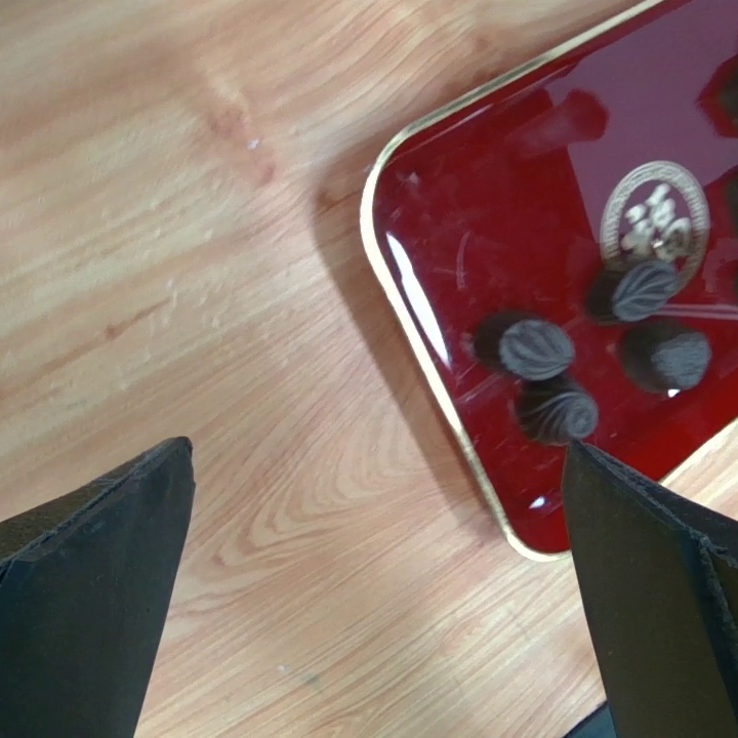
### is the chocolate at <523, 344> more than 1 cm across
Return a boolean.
True

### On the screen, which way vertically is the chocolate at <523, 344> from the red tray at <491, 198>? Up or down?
down

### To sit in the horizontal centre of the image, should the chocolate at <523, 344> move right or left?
left

